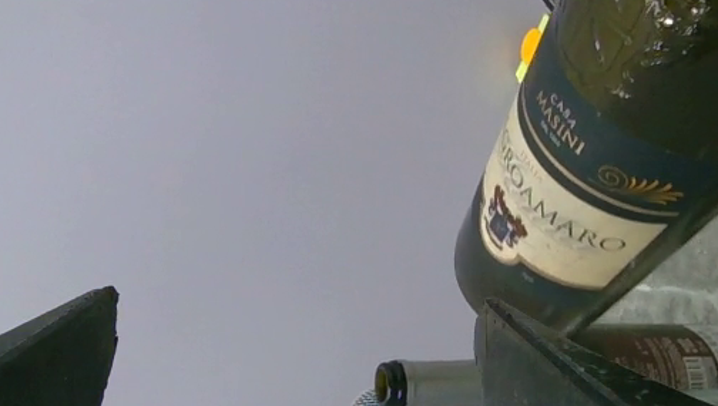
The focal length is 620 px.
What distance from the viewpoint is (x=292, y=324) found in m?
0.68

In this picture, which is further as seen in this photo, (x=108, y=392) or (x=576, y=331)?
(x=108, y=392)

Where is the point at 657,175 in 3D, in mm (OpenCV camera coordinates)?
(80, -7, 170)

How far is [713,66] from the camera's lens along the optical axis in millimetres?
139

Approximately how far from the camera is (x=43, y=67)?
0.60 meters

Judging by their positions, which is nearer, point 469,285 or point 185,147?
point 469,285

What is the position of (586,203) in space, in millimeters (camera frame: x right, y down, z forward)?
(68, 0, 190)

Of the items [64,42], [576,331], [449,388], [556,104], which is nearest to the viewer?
[556,104]

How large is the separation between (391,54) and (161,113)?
25.6 cm

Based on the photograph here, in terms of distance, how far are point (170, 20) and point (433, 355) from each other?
0.47m

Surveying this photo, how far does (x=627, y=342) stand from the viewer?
1.251 feet

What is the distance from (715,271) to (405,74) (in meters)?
0.36

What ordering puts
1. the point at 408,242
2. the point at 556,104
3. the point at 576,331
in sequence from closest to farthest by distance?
the point at 556,104
the point at 576,331
the point at 408,242

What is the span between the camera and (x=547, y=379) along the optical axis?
0.10 m

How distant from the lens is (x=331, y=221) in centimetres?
68.4

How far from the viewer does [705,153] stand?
0.526 ft

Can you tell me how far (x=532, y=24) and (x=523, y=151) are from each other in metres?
0.59

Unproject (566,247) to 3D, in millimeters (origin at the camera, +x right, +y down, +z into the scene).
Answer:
(68, 15, 208)

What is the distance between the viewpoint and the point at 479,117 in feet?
2.38

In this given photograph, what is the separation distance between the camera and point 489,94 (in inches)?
28.63

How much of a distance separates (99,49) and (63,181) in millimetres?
138

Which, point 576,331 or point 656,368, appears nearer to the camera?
point 576,331

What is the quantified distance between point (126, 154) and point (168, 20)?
0.14 meters
